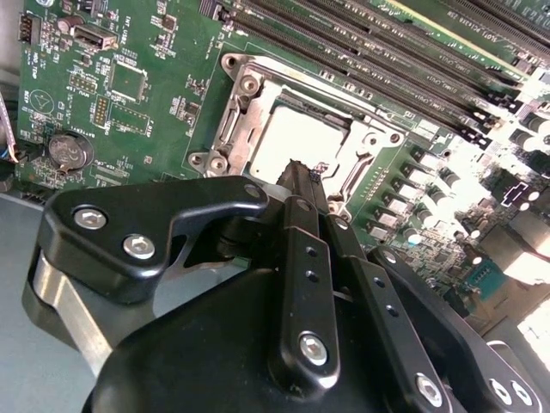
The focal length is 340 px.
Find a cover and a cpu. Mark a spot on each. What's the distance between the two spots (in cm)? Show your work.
Cover: pixel (243, 112), depth ~ 17.4 cm
Cpu: pixel (292, 138), depth ~ 17.7 cm
Difference across the image ~ 2.8 cm
Depth difference = 17.7 - 17.4 = 0.3 cm
Total distance = sqrt(difference across the image**2 + depth difference**2) = sqrt(2.8**2 + 0.3**2) = 2.8 cm
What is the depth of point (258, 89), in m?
0.167
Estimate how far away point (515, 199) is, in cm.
18.8
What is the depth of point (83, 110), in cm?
17.9
